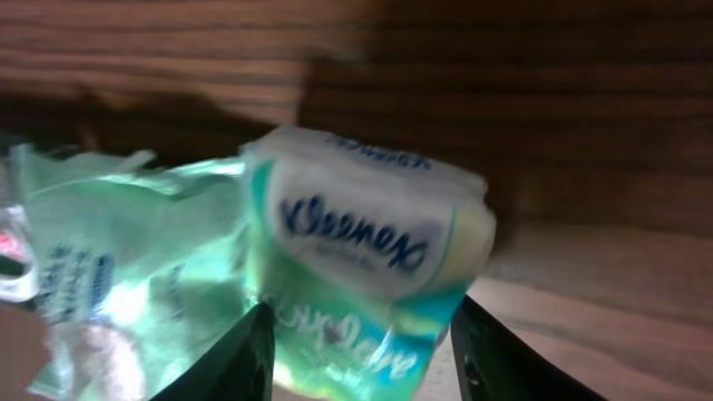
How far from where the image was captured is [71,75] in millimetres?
112

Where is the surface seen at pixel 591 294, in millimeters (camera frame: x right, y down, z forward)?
(64, 26, 96)

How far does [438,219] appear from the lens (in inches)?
2.78

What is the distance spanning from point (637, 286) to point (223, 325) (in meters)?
0.111

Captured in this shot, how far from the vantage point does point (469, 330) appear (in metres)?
0.079

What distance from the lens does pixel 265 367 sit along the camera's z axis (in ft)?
0.278

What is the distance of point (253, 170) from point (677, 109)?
0.299 feet

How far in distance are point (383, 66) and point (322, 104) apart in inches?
0.73

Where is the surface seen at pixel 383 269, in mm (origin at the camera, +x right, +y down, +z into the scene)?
(6, 15, 75)

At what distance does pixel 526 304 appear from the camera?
0.337 ft

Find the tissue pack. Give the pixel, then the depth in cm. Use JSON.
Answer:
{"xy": [368, 251], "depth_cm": 7.5}

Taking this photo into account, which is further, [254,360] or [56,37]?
[56,37]

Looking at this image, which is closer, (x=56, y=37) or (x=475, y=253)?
(x=475, y=253)

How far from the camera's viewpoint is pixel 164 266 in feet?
0.290

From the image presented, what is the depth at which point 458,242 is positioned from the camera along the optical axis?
0.071m

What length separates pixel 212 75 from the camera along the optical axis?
0.325 ft

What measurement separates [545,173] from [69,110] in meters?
0.145
